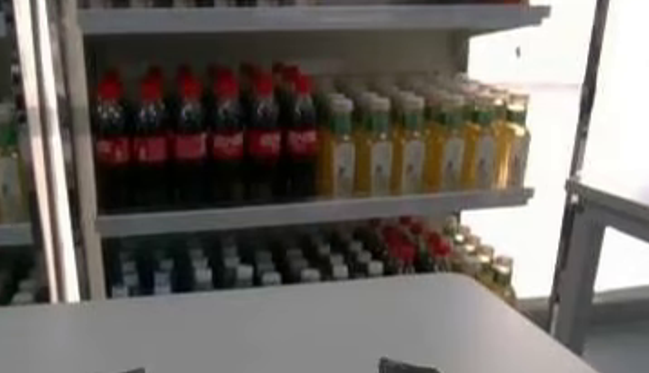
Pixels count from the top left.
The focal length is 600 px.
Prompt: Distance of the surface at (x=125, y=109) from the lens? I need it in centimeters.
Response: 107.0

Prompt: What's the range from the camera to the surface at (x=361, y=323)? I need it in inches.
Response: 21.4

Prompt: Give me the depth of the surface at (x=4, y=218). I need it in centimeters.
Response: 101.2

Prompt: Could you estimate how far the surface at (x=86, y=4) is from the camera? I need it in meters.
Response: 1.020

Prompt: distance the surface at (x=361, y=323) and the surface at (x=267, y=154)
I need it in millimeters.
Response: 633

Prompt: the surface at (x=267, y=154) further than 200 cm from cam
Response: no

